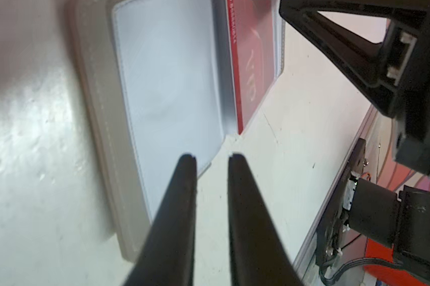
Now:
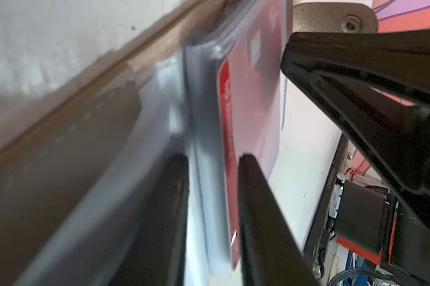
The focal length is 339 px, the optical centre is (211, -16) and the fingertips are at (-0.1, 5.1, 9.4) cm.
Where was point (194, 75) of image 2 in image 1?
out of view
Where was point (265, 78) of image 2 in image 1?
[257, 5]
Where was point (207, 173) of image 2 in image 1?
[224, 42]
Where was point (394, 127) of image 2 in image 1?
[365, 55]
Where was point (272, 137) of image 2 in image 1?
[267, 60]
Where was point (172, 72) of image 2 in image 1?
out of view
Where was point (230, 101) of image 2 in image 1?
[233, 3]
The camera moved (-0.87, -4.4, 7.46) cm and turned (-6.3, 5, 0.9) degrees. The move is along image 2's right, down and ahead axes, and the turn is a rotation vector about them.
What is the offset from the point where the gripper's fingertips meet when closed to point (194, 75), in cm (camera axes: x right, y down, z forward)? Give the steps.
Same point in image 1: out of view, so can't triangulate
Depth by eye ≈ 8.8 cm
Right of the camera ≈ -0.5 cm
Down from the camera ≈ 2.2 cm
Offset = (right, down, depth) - fingertips = (-0.5, 2.2, 8.8) - (-0.1, 5.1, 9.4) = (-0.4, -2.9, -0.6) cm
Between the fingers? no
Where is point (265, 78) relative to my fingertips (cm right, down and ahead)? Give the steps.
Same point in image 1: (257, 5)
Lens distortion: small
With the camera's turn undone = (257, 5) rotated by (6.3, -5, -0.9) degrees = (227, -33)
Shift in y = -33 - 78 = -111 px
Pixels from centre = -33 - (-16) = -17 px
Depth = (focal length × move down - pixels from centre × move ahead) / shift = (339 × (-4.4) - (-17) × 7.46) / (-111) = (-1491.6 - (-126.82)) / (-111) = -1364.78 / (-111) = 12.3 cm
Right of the camera ≈ 1.9 cm
Down from the camera ≈ 3.2 cm
Offset = (right, down, depth) - fingertips = (1.9, 3.2, 12.3) - (-0.1, 5.1, 9.4) = (2.0, -1.9, 2.9) cm
Between the fingers? no
